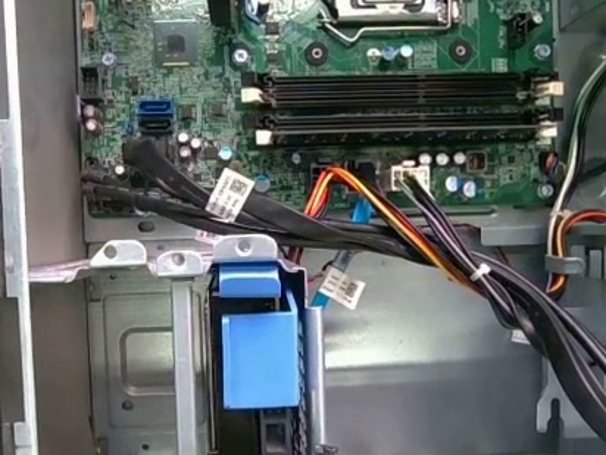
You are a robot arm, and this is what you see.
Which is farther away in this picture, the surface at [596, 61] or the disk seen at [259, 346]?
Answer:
The surface at [596, 61]
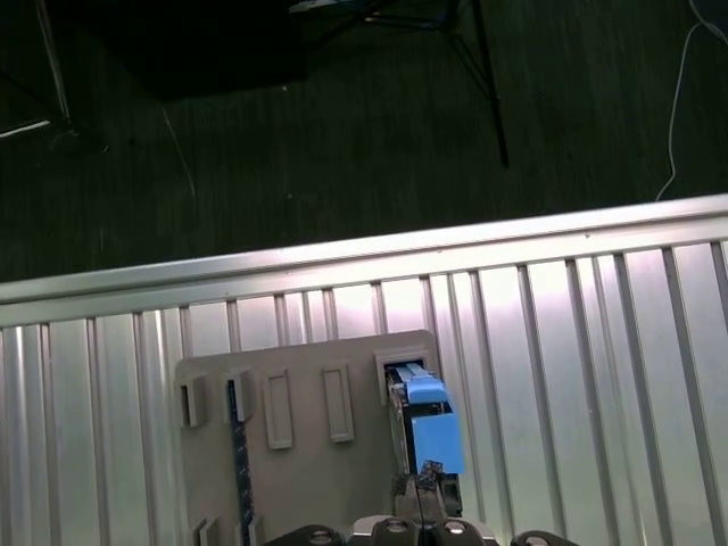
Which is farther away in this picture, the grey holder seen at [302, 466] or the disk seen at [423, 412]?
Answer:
The grey holder
